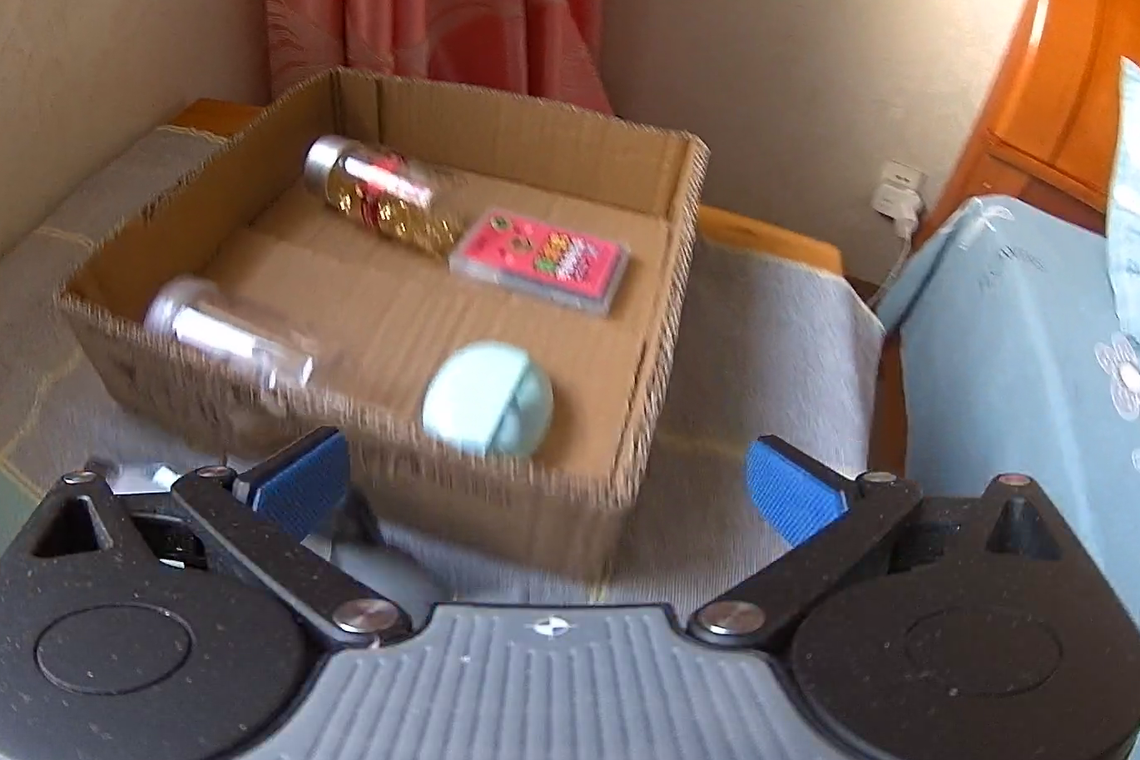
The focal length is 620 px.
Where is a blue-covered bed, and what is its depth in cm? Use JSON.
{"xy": [1054, 389], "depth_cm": 48.9}
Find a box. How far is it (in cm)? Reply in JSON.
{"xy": [488, 472], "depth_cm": 18.2}
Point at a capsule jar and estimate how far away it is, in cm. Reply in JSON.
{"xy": [379, 193], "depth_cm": 32.5}
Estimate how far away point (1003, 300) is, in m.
0.634
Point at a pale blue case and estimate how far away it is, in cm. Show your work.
Pixel: (488, 401)
Edge pixels: (431, 380), (550, 419)
Apparent span = √((550 − 431)² + (419 − 380)²) = 125 px
Physical span ≈ 5.3 cm
Distance = focal length × physical span ÷ apparent span = 620 × 5.3 ÷ 125 = 26.3 cm
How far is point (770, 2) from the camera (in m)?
0.893
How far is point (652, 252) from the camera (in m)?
0.369
